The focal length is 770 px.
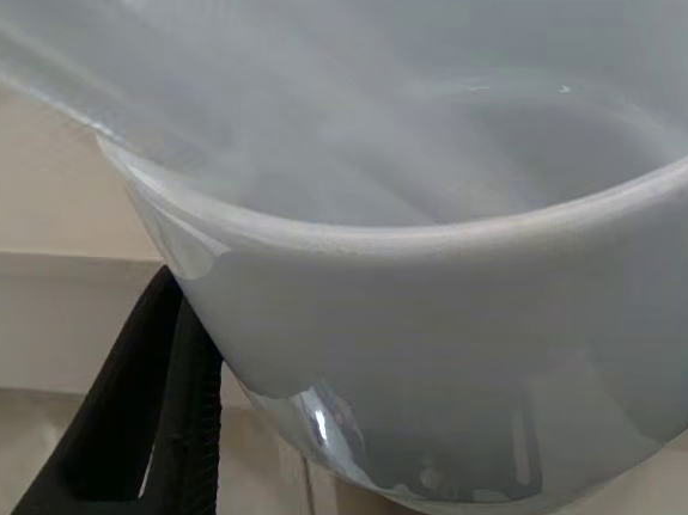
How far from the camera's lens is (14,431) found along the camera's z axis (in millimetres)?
673

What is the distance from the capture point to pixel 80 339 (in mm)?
409

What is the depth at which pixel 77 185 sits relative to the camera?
16.87 inches

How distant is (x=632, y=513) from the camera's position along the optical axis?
0.549 meters

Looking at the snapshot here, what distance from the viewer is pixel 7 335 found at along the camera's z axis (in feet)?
1.367

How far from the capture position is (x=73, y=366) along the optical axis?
424 mm
